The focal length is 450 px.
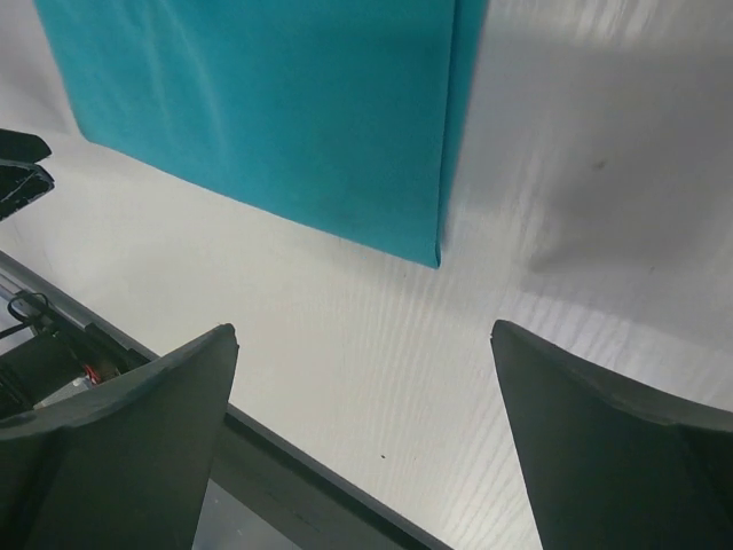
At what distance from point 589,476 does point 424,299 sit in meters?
0.111

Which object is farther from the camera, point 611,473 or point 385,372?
point 385,372

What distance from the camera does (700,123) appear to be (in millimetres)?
111

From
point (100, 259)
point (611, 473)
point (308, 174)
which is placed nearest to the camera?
point (611, 473)

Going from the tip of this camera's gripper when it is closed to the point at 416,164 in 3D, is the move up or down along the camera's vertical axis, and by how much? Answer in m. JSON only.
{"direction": "up", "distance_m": 0.058}

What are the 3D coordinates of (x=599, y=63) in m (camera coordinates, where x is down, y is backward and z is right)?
(-0.057, -0.116, 0.062)

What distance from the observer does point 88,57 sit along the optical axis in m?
0.229

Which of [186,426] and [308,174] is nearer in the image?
[186,426]

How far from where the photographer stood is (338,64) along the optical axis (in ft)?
0.503

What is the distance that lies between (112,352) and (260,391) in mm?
216

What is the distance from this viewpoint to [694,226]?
122 millimetres

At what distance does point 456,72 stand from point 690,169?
0.231ft

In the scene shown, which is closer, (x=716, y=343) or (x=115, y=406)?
(x=115, y=406)

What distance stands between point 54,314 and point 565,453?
543 millimetres

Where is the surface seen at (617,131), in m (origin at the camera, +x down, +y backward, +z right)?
(-0.041, -0.121, 0.069)

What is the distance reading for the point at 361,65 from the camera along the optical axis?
14.9 cm

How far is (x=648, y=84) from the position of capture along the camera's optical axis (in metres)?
0.113

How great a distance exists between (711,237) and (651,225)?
0.049ft

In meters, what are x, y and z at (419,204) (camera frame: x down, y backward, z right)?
(-0.028, -0.165, 0.020)

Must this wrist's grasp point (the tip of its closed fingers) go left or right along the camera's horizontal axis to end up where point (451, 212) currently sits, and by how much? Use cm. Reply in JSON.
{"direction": "right", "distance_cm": 3.3}

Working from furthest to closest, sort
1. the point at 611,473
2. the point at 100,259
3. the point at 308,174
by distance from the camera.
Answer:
the point at 100,259 → the point at 308,174 → the point at 611,473

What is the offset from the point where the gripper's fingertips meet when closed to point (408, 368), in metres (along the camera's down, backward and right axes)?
(0.025, -0.069, 0.022)

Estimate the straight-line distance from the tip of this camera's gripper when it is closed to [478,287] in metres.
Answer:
0.052

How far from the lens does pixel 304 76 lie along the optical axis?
0.163 meters

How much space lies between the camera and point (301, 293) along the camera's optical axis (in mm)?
236

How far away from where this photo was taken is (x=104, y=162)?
0.279 metres

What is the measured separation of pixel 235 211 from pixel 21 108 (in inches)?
7.73
